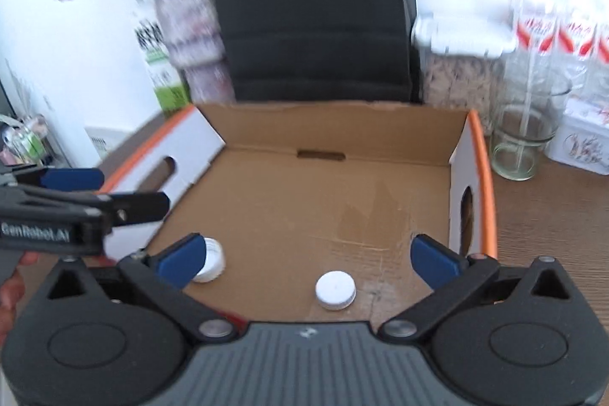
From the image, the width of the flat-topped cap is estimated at 1.2in.
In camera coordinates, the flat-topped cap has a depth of 8.5in.
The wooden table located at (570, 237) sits 8.2in from the camera.
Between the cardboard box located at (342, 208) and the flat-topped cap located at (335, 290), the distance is 3.7in.
